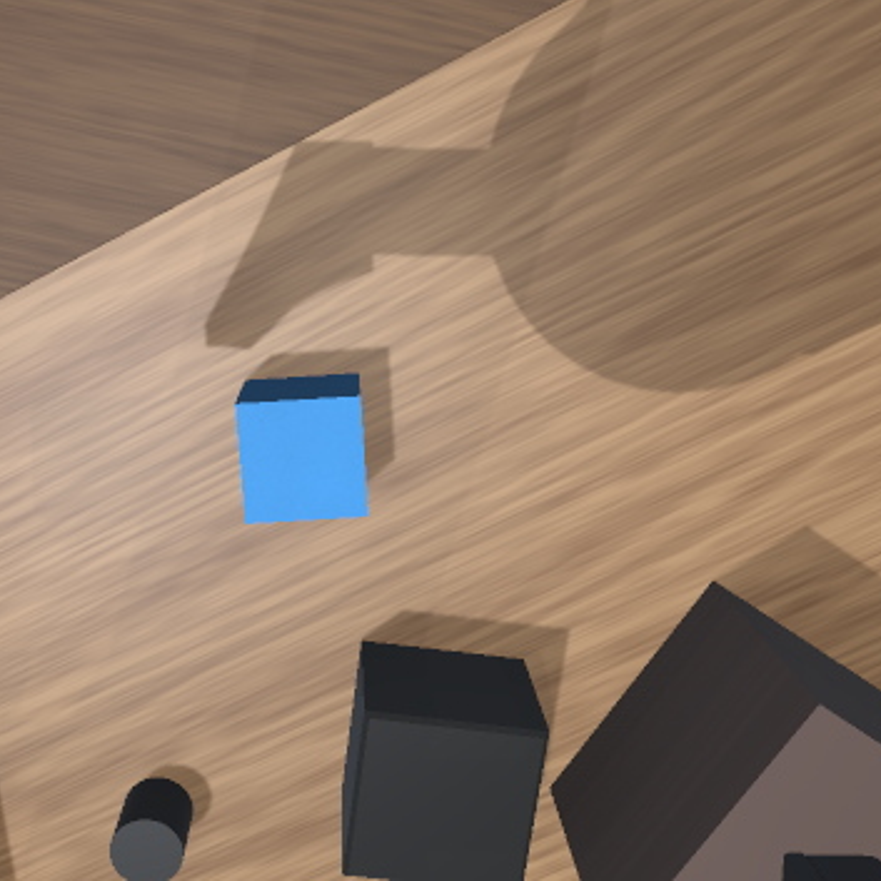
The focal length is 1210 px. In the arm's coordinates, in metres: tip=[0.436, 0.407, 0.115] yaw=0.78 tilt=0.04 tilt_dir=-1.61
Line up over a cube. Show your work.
Cube: pixel (300, 447)
Where the gripper would land: (322, 490)
Error right in the image: about -0.004 m
Error up in the image: about 0.015 m
Image right, in the arm's axes = (cos(yaw), sin(yaw)) = (cos(0.78), sin(0.78)) = (0.711, 0.703)
Image up, in the arm's axes = (-sin(yaw), cos(yaw)) = (-0.703, 0.711)
Move = error right * image right + error up * image up = -0.004 * (0.711, 0.703) + 0.015 * (-0.703, 0.711) = (-0.013, 0.008) m
New position = tip + move = (0.436, 0.407) + (-0.013, 0.008) = (0.423, 0.415) m
Distance to move = sqrt((-0.013)^2 + 0.008^2) = 0.015 m
Lined up before moving (within 0.02 m)? 0.015 < 0.02, so yes
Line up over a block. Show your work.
Block: pixel (440, 767)
Where the gripper would land: (322, 490)
Error right in the image: about 0.023 m
Error up in the image: about -0.044 m
Image right, in the arm's axes = (cos(yaw), sin(yaw)) = (cos(0.78), sin(0.78)) = (0.711, 0.703)
Image up, in the arm's axes = (-sin(yaw), cos(yaw)) = (-0.703, 0.711)
Move = error right * image right + error up * image up = 0.023 * (0.711, 0.703) + (-0.044) * (-0.703, 0.711) = (0.047, -0.015) m
New position = tip + move = (0.436, 0.407) + (0.047, -0.015) = (0.483, 0.392) m
Distance to move = sqrt(0.047^2 + (-0.015)^2) = 0.049 m
Lined up before moving (within 0.02 m)? 0.049 >= 0.02, so no
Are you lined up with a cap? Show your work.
Cap: pixel (150, 832)
Where the gripper would land: (322, 490)
Error right in the image: about -0.035 m
Error up in the image: about -0.068 m
Image right, in the arm's axes = (cos(yaw), sin(yaw)) = (cos(0.78), sin(0.78)) = (0.711, 0.703)
Image up, in the arm's axes = (-sin(yaw), cos(yaw)) = (-0.703, 0.711)
Move = error right * image right + error up * image up = -0.035 * (0.711, 0.703) + (-0.068) * (-0.703, 0.711) = (0.023, -0.073) m
New position = tip + move = (0.436, 0.407) + (0.023, -0.073) = (0.459, 0.334) m
Distance to move = sqrt(0.023^2 + (-0.073)^2) = 0.077 m
Lined up (within 0.02 m)? 0.077 >= 0.02, so no
